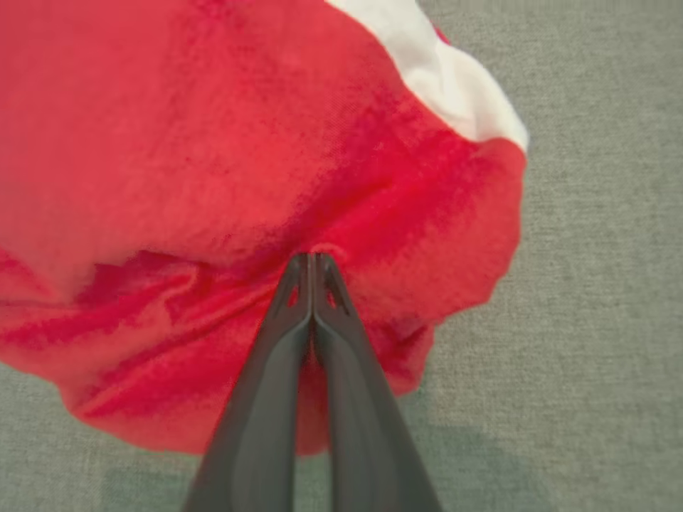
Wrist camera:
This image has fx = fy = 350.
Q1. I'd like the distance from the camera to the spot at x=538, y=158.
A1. About 13.4 cm.

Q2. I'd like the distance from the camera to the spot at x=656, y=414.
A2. About 11.4 cm.

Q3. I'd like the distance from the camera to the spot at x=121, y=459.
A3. About 12.0 cm.

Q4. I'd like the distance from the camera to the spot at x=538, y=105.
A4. About 14.0 cm.

